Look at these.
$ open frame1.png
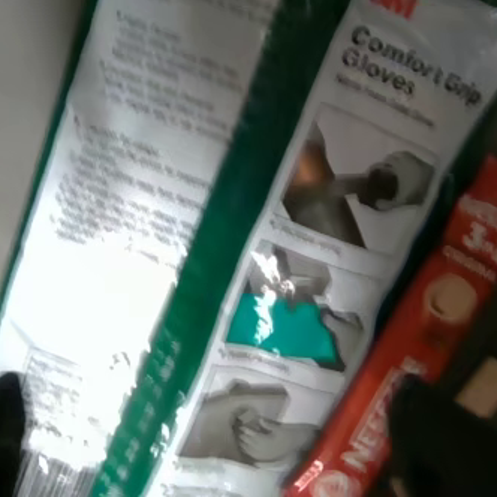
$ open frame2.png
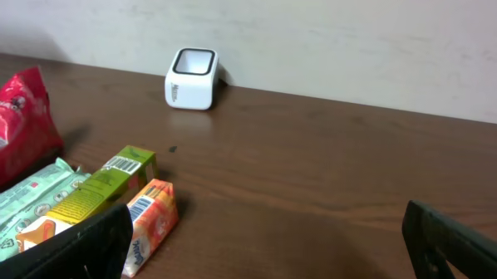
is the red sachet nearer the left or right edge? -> left
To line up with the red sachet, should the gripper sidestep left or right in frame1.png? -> right
